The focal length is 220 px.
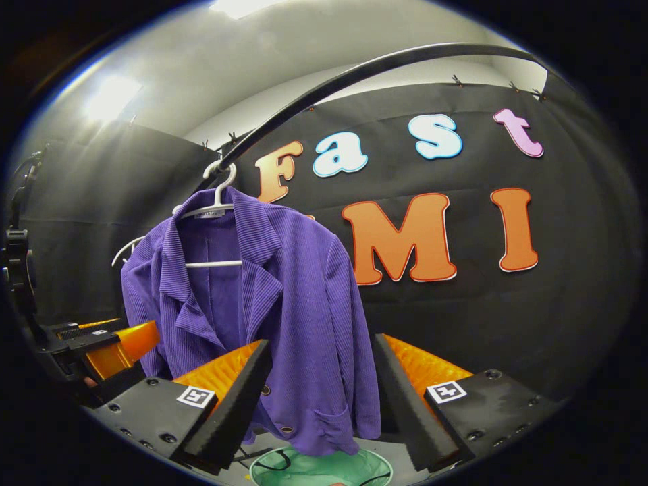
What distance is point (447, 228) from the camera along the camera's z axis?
2.023 feet

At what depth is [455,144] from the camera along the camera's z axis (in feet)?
2.001

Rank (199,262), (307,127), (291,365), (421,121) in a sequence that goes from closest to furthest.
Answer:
(291,365) → (199,262) → (421,121) → (307,127)

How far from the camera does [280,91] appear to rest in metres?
1.359

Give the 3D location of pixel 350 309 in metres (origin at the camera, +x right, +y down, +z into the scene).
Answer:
(0.039, 0.108, 0.297)

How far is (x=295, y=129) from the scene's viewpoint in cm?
94.1

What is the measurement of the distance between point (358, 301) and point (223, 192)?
0.298 meters

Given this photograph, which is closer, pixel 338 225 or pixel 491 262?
pixel 491 262

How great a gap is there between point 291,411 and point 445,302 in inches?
22.59

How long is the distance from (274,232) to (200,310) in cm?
19.6

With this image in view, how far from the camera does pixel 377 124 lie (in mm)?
756

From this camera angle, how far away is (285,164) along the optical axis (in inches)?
36.66

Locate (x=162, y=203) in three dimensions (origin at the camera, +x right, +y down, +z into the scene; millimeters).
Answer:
(-813, -234, 853)

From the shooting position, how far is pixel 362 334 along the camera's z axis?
0.992 ft

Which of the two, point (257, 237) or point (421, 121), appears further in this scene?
point (421, 121)

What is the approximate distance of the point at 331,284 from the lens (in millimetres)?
302

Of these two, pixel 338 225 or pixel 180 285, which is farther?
pixel 338 225

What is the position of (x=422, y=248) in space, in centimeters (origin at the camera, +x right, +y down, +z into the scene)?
(31.6, 1.7, 64.6)

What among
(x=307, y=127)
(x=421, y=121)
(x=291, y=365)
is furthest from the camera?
(x=307, y=127)

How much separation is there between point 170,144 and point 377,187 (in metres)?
1.160

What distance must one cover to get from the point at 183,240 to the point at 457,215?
741 mm

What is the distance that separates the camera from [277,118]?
213mm

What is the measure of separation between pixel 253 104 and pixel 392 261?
1841 mm
